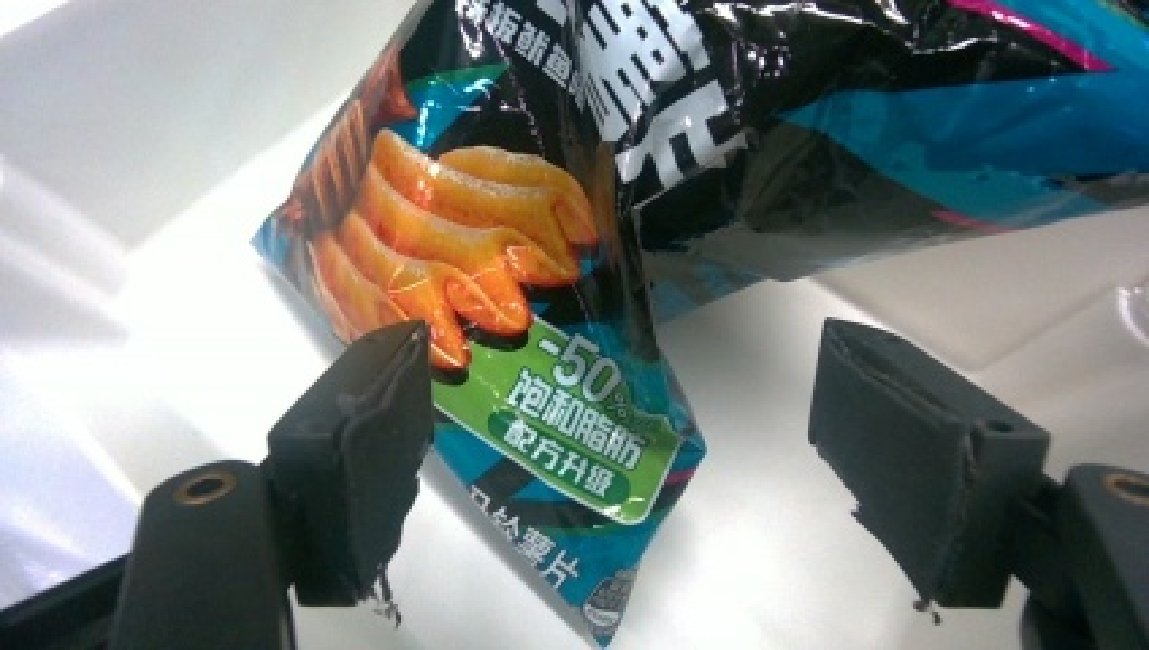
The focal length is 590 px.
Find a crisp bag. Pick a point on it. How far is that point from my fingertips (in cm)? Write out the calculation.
Where the fingertips would meet: pixel (620, 358), depth ≈ 11.2 cm
Crisp bag: pixel (448, 223), depth ≈ 13.2 cm
Forward = object depth - fingertip depth = 13.2 - 11.2 = 2.0 cm
Right of the fingertips ≈ -3.7 cm
Down from the fingertips ≈ -2.9 cm
Straight-line distance = sqrt(forward^2 + right^2 + down^2) = sqrt(2.0^2 + (-3.7)^2 + (-2.9)^2) = 5.1 cm
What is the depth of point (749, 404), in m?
0.20
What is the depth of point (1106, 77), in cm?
8.3
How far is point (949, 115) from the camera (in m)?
0.09
